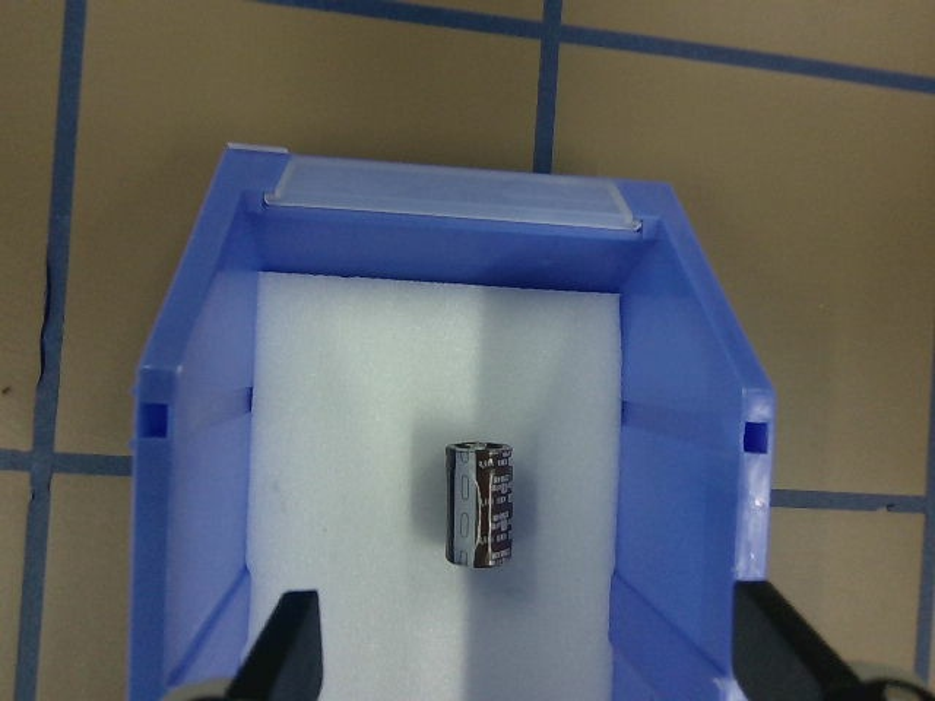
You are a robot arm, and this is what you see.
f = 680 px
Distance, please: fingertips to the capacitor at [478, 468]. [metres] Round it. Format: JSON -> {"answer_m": 0.14}
